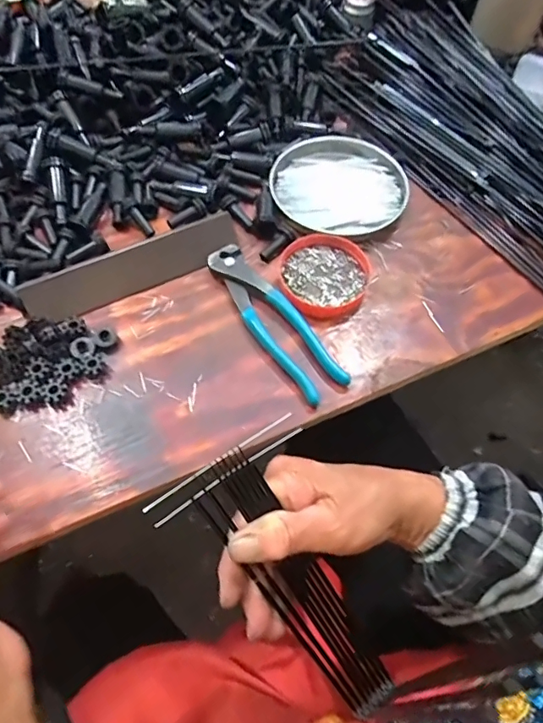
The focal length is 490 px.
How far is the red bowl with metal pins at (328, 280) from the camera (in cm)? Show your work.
Edges: (279, 276), (370, 276)
Physical size across the line of sight: about 8.0 cm
Apparent size = 370 - 279 = 91 px
Depth = focal length * physical size / apparent size = 490 * 8.0 / 91 = 43.1 cm
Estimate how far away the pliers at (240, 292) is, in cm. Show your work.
Edges: (228, 245), (342, 386)
Physical size across the line of sight: about 15.2 cm
Apparent size = sqrt((342 - 228)^2 + (386 - 245)^2) = 181 px
Depth = focal length * physical size / apparent size = 490 * 15.2 / 181 = 41.1 cm
